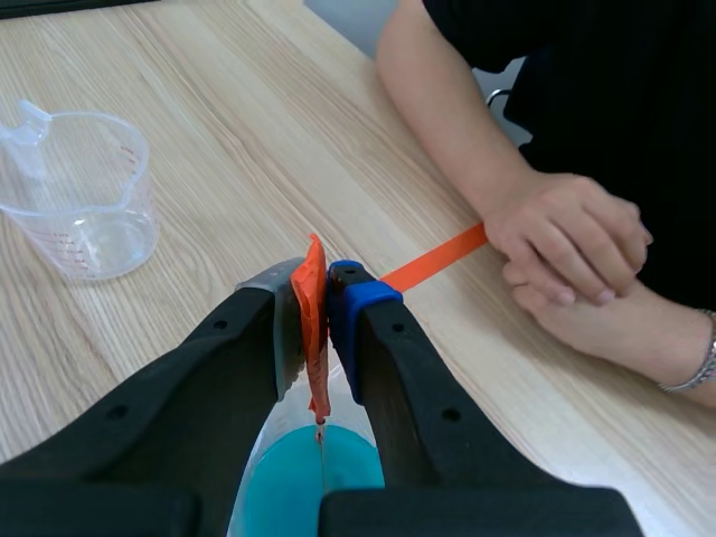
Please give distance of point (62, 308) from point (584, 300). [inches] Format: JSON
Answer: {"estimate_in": 14.2}
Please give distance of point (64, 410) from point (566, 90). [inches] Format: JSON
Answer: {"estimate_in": 20.8}
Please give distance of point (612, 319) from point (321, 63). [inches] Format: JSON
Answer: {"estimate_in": 16.8}
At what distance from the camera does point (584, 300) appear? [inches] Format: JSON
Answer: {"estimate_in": 11.7}
